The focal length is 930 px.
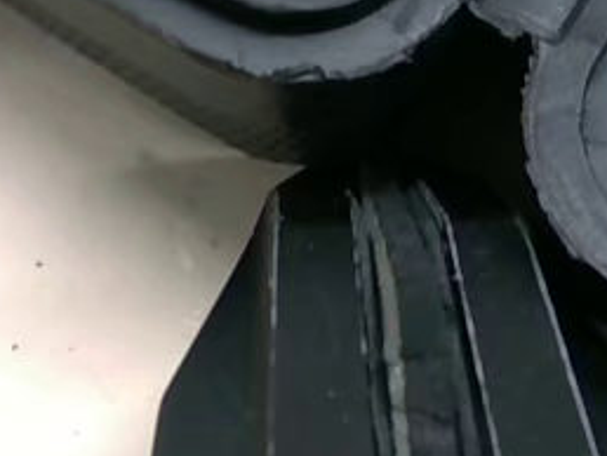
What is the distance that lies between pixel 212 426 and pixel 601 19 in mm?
42

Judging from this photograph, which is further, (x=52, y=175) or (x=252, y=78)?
(x=52, y=175)

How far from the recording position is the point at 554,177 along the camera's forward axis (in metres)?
0.07

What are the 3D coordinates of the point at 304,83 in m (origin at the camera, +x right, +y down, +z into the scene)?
(0.000, -0.010, 0.066)

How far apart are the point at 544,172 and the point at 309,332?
2.0 centimetres

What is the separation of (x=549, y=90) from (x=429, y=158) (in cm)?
1.6

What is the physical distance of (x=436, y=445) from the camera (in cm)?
5.7

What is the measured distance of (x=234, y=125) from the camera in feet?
0.28

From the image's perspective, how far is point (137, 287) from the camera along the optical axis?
98 millimetres

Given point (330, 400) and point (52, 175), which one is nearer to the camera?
point (330, 400)

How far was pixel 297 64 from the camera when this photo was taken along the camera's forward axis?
0.07 metres

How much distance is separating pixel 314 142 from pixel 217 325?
0.060 feet

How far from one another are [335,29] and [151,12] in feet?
0.04

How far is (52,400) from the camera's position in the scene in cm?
9.4

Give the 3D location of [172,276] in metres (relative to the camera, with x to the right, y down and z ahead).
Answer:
(-0.014, 0.005, 0.098)

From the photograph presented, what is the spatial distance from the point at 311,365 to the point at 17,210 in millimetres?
52

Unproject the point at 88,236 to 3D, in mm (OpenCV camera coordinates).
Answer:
(-23, 1, 100)

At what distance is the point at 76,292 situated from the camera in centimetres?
9.8

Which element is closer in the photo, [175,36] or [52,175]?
[175,36]

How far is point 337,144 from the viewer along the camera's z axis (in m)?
0.08

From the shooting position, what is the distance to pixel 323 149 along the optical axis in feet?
0.26
